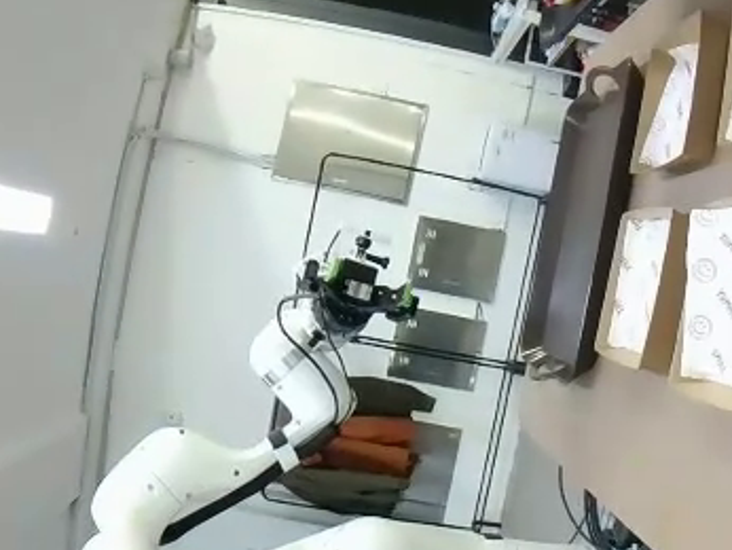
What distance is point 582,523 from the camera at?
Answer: 1.00 m.
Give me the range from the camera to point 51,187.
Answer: 3.34 m.
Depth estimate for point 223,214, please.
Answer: 4.52 m.
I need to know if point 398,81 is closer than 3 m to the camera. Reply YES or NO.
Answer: NO.
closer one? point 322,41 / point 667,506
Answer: Point 667,506.
